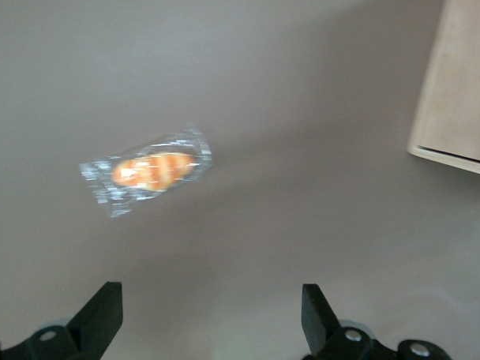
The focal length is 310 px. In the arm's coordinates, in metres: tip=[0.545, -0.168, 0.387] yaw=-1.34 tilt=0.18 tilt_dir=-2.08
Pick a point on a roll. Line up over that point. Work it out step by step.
Roll: pixel (151, 170)
Where the gripper would land: (195, 144)
Offset right in the image ~ -0.072 m
Offset up in the image ~ -0.037 m
Image right, in the arm's axes = (cos(yaw), sin(yaw)) = (cos(-1.34), sin(-1.34)) = (0.229, -0.973)
Image up, in the arm's axes = (-sin(yaw), cos(yaw)) = (0.973, 0.229)
Move = offset right * image right + offset up * image up = -0.072 * (0.229, -0.973) + (-0.037) * (0.973, 0.229) = (-0.052, 0.062) m
Target = tip + move = (0.545, -0.168) + (-0.052, 0.062) = (0.493, -0.106) m
Distance to move = sqrt((-0.052)**2 + 0.062**2) = 0.081 m
Lined up already (within 0.02 m)? 0.081 >= 0.02, so no
